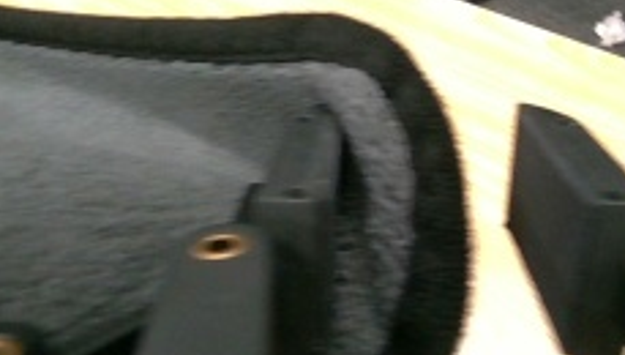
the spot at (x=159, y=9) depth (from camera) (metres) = 0.384
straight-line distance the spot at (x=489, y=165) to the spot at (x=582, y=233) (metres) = 0.207
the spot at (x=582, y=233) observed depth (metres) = 0.069
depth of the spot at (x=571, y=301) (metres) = 0.074
